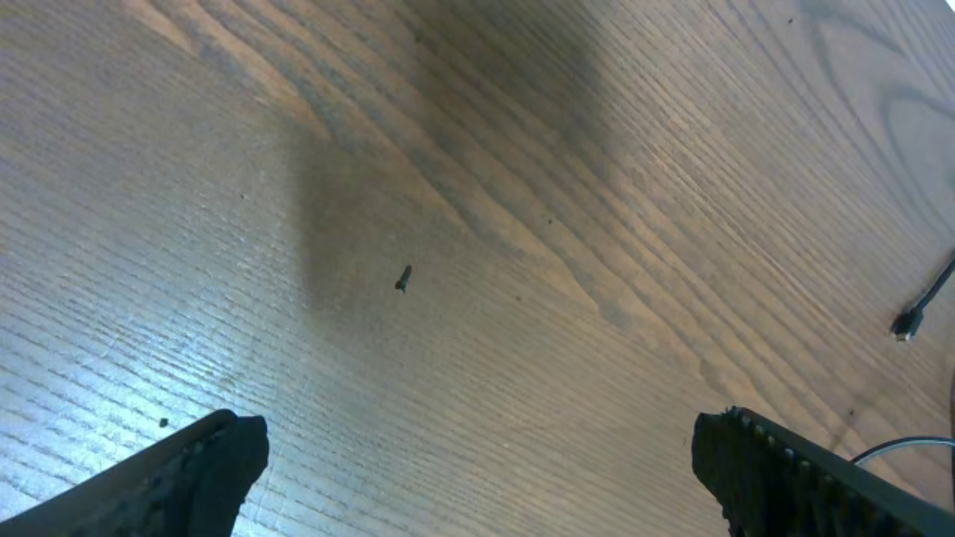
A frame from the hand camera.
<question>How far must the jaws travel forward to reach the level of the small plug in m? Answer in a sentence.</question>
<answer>The forward distance from the fingertips along the tool axis to the small plug is 0.230 meters.</answer>
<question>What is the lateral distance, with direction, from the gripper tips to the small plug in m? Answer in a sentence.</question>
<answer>Lining my fingers up with the small plug takes a sideways move of 0.314 meters right.</answer>
